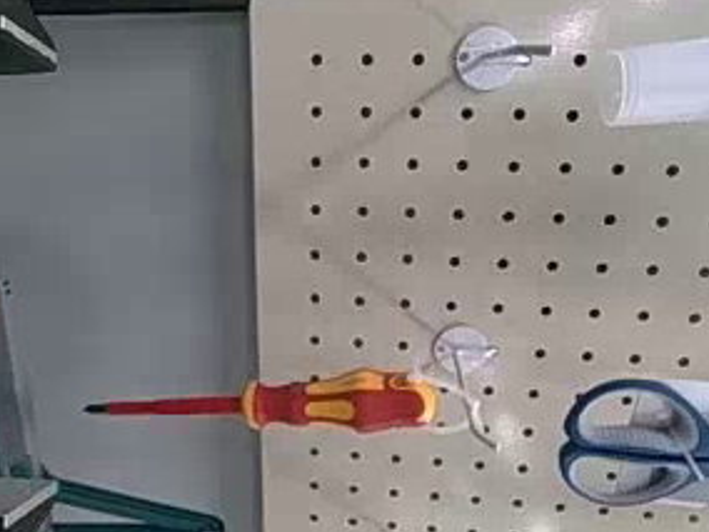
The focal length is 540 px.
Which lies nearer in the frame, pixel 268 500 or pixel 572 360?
pixel 572 360

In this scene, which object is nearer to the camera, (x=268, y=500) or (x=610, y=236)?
(x=610, y=236)

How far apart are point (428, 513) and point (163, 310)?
24.5 cm

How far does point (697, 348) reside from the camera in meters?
0.341

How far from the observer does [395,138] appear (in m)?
0.321

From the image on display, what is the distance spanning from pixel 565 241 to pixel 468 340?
8.4cm

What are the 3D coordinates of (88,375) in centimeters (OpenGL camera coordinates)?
(-21.4, -8.9, -42.1)

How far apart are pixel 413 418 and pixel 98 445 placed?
30.9cm

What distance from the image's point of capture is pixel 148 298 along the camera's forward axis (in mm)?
398

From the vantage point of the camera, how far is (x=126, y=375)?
0.419 meters

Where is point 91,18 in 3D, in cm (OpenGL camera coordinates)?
(-17.1, 16.1, -34.5)

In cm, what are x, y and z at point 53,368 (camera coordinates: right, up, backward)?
(-24.4, -8.3, -42.1)

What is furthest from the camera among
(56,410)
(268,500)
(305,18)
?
(56,410)

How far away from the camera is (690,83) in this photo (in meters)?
0.206

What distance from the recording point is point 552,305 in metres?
0.340

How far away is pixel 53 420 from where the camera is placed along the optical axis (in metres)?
0.436

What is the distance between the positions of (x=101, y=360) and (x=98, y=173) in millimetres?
149

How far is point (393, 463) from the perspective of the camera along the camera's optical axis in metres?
0.380

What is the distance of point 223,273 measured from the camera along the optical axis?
387 mm

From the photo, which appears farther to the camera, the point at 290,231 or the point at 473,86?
the point at 290,231

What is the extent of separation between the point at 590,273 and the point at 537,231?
4.2cm

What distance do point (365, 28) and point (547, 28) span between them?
0.098 metres

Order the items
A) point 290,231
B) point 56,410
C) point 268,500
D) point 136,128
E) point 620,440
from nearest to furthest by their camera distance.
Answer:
point 620,440 → point 290,231 → point 136,128 → point 268,500 → point 56,410
